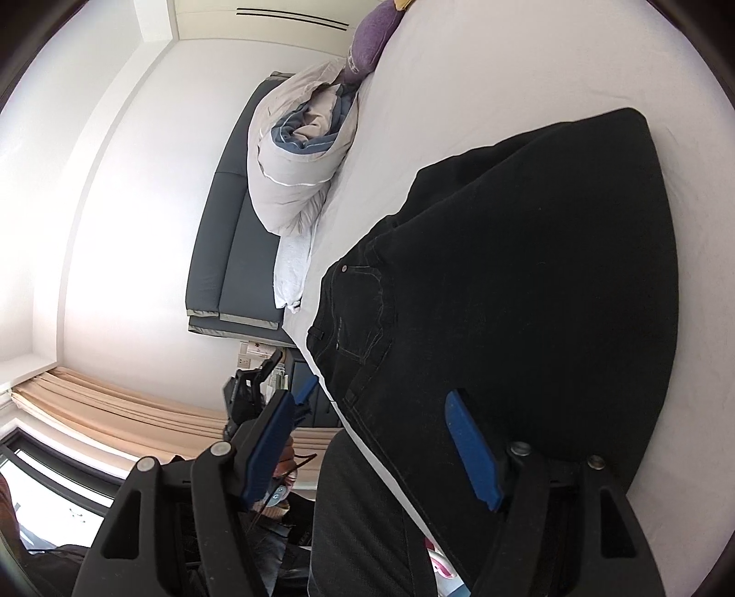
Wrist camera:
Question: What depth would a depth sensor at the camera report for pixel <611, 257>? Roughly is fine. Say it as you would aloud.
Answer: three inches

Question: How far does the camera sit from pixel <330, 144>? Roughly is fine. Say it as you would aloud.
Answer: twenty-nine inches

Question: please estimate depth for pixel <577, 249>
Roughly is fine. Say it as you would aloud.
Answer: three inches

